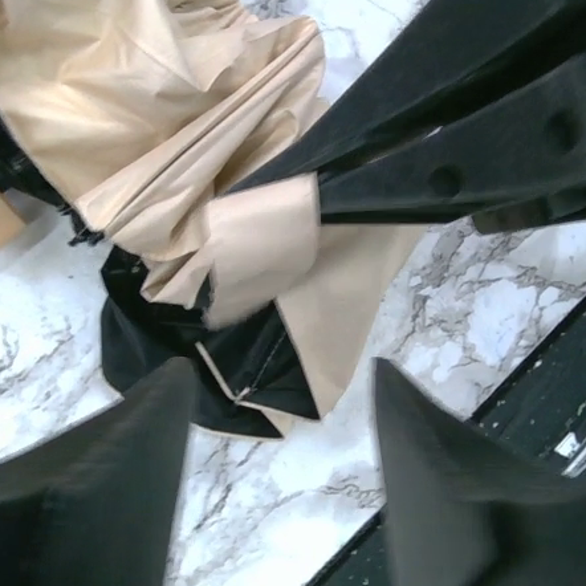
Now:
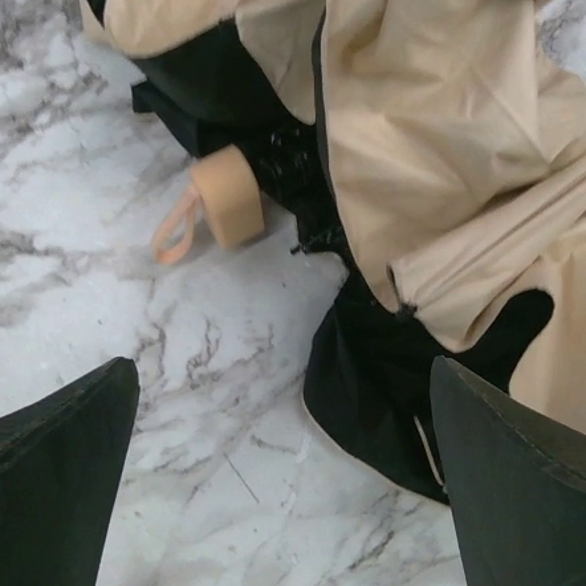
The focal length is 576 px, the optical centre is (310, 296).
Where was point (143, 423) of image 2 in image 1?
out of view
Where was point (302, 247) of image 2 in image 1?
[79, 237]
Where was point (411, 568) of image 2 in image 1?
[256, 514]
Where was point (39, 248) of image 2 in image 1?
out of view
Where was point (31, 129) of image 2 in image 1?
out of view
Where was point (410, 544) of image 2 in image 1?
[250, 492]
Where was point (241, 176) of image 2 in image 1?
out of view
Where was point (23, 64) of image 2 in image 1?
out of view
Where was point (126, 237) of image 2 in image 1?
out of view
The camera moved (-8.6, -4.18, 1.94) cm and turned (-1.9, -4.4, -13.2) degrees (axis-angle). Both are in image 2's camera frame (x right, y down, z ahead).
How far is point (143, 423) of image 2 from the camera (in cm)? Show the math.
In image 1: out of view, so can't triangulate
Estimated depth ~ 29.1 cm
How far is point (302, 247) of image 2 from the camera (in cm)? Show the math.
In image 1: (79, 237)
Lens distortion: small
Without the rotation = (79, 237) rotated by (1.9, 4.4, 13.2) degrees = (149, 174)
Shift in x = 149 - 302 = -153 px
Pixels from centre = 149 - 310 = -161 px
Depth = (focal length * move right - pixels from centre * move ahead) / shift = (576 * (-8.6) - (-161) * 1.94) / (-153) = (-4953.6 - (-312.34)) / (-153) = -4641.26 / (-153) = 30.3 cm
